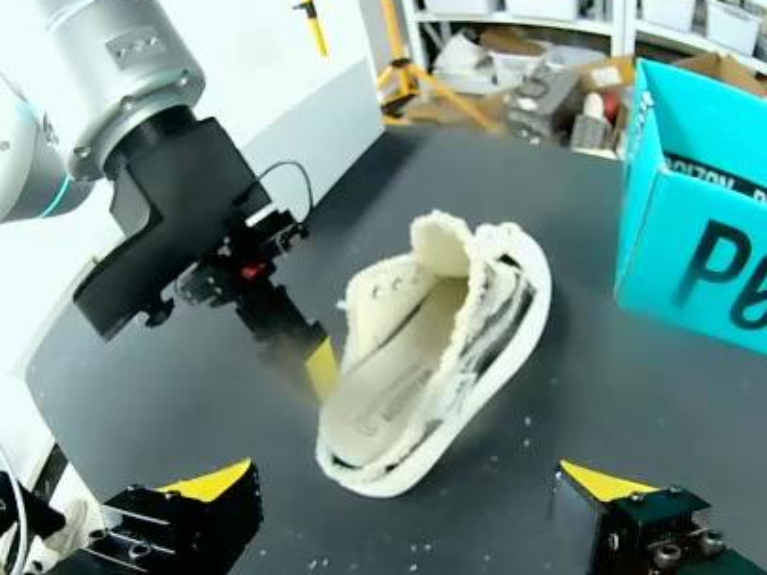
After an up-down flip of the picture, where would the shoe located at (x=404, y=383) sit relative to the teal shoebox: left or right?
Left
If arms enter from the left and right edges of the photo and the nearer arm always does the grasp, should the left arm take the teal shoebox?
No
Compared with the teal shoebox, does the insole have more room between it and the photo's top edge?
Yes
